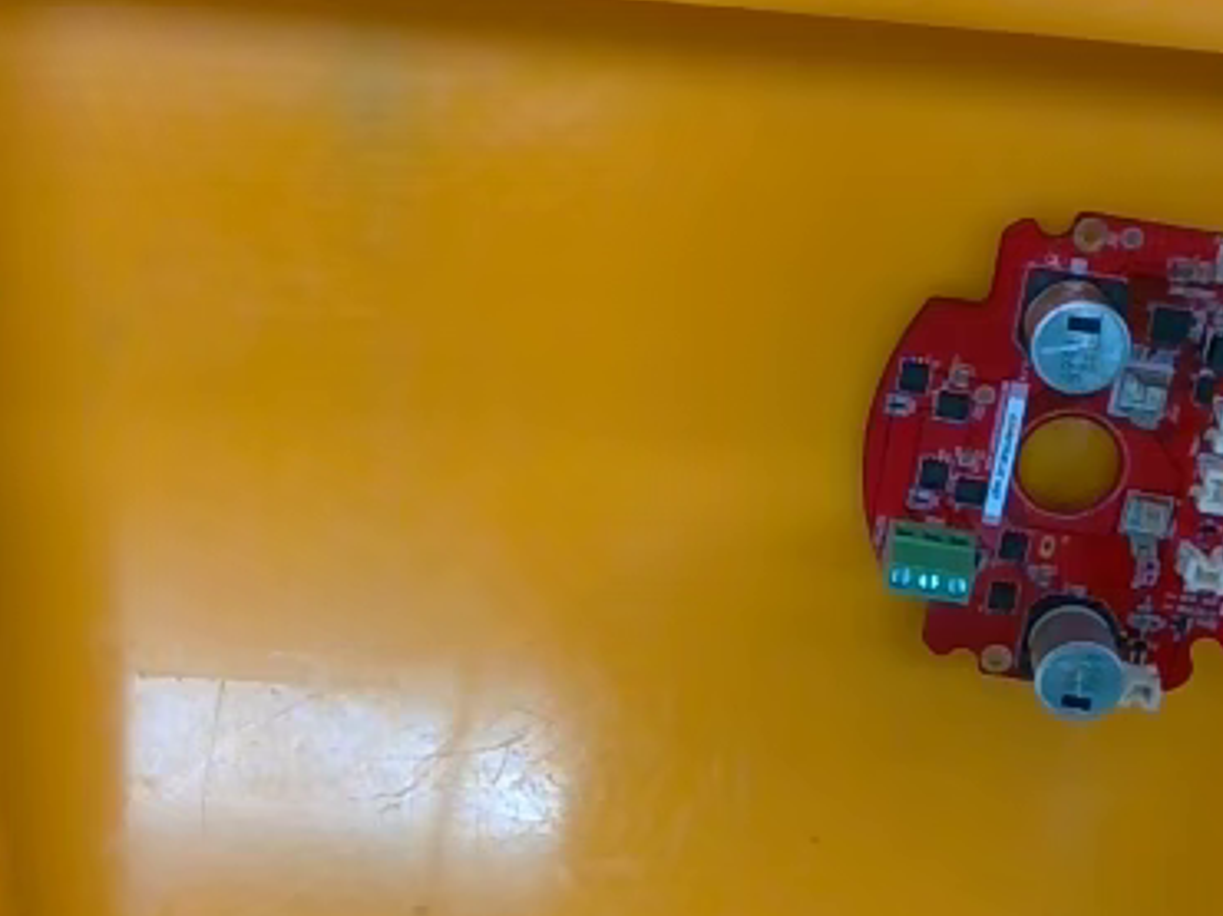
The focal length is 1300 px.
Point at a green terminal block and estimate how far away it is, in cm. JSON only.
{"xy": [910, 557], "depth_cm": 23.5}
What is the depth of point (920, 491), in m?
0.239
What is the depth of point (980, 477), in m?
0.238
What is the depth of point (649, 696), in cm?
25.8
